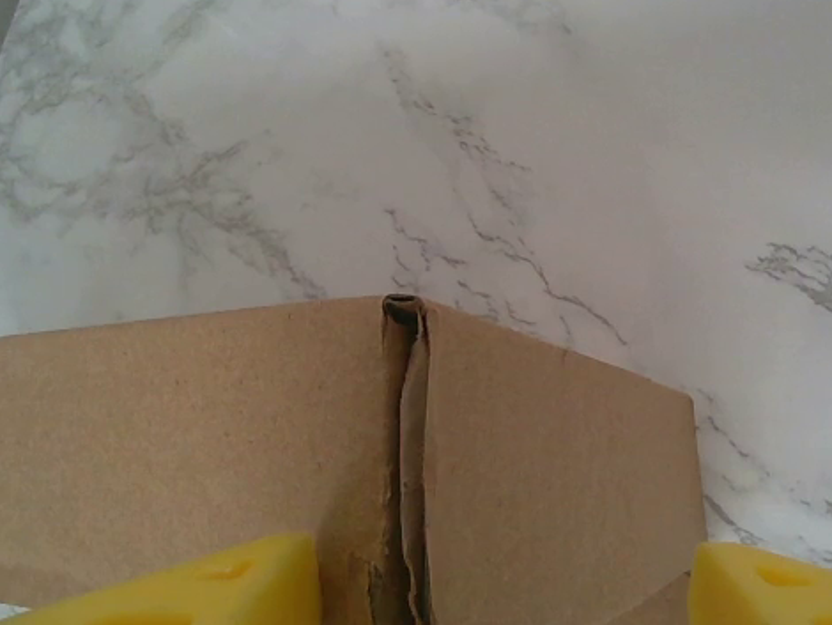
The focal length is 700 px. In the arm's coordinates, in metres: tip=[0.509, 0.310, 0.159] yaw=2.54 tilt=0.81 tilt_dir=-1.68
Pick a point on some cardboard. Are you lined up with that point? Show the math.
Cardboard: at (493, 486)
Going straight down, the gripper lands at: (597, 553)
Error right in the image ≈ -0.006 m
Error up in the image ≈ 0.012 m
Image right, in the arm's axes = (cos(yaw), sin(yaw)) = (cos(2.54), sin(2.54)) = (-0.824, 0.566)
Image up, in the arm's axes = (-sin(yaw), cos(yaw)) = (-0.566, -0.824)
Move = error right · image right + error up · image up = -0.006 · (-0.824, 0.566) + 0.012 · (-0.566, -0.824) = (-0.002, -0.013) m
Target = tip + move = (0.509, 0.310) + (-0.002, -0.013) = (0.507, 0.297) m
Distance to move = √((-0.002)² + (-0.013)²) = 0.013 m
Lined up (within 0.02 m)? 0.013 < 0.02, so yes
